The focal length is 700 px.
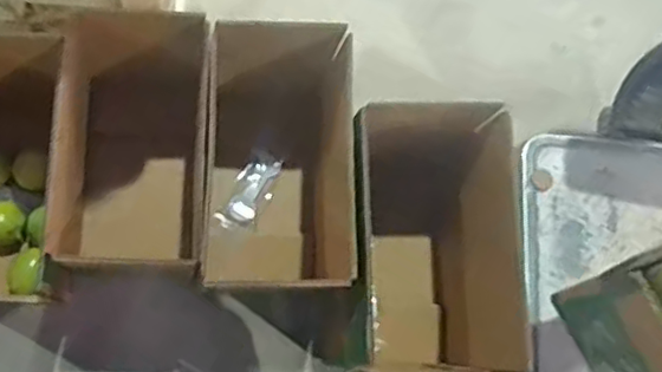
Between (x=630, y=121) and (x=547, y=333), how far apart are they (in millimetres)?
266

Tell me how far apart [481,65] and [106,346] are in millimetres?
542

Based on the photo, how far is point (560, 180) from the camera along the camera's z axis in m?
0.78

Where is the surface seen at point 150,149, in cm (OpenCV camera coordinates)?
(-20.7, -4.2, 78.3)

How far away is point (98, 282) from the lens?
75.1 centimetres

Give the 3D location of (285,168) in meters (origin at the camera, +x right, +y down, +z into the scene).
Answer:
(-0.056, -0.020, 0.818)

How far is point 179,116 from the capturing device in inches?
30.74

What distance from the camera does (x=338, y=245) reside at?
716 millimetres

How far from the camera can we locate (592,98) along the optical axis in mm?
897

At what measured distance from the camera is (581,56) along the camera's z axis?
2.985ft

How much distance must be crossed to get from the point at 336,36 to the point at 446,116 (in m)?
0.13

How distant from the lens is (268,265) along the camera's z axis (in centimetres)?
81.3

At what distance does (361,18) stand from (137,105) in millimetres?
298

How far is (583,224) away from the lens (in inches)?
30.03

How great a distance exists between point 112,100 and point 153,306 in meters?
0.24

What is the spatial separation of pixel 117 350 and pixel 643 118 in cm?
62.9

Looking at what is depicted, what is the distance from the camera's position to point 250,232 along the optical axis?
806 mm

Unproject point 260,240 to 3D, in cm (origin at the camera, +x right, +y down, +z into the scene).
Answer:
(-8.4, 6.2, 81.1)
